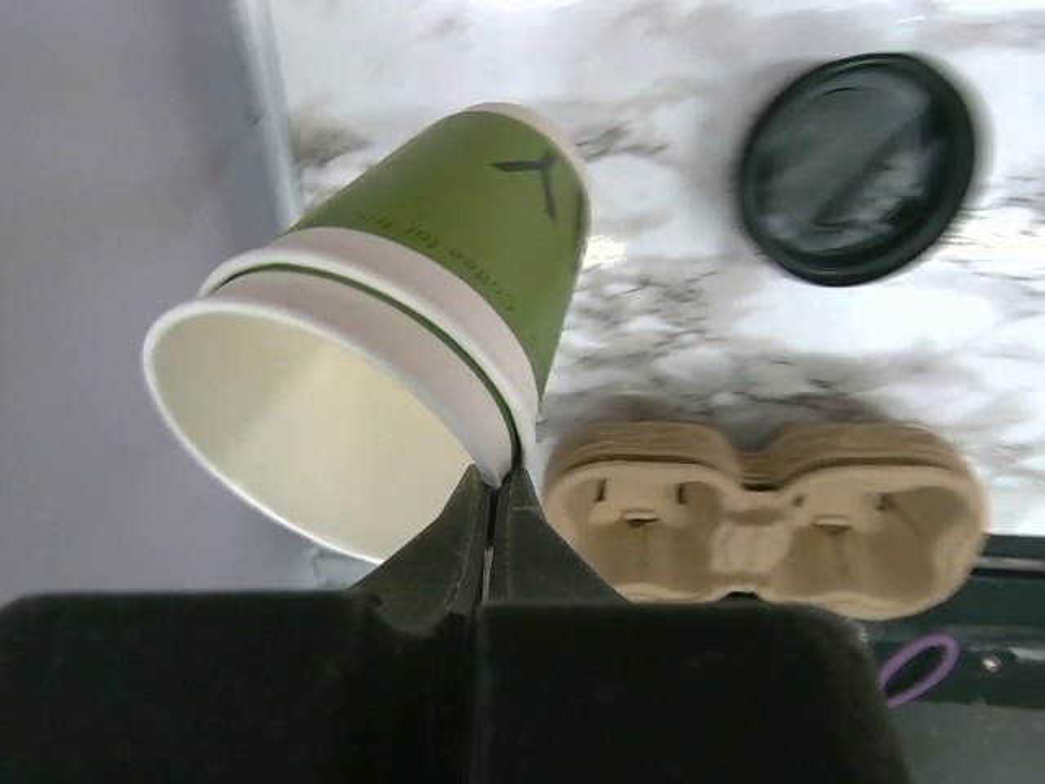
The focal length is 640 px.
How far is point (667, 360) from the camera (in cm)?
35.5
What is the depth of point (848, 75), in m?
0.25
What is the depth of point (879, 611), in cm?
34.1
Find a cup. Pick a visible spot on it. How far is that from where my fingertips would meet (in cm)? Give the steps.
Where the fingertips would meet: pixel (499, 480), depth ≈ 14.9 cm
Cup: pixel (299, 391), depth ≈ 17.0 cm
Ahead = object depth - fingertip depth = 17.0 - 14.9 = 2.1 cm
Right of the fingertips ≈ -5.4 cm
Down from the fingertips ≈ -2.1 cm
Distance = √(ahead² + right² + down²) = √(2.1² + (-5.4)² + (-2.1)²) = 6.2 cm
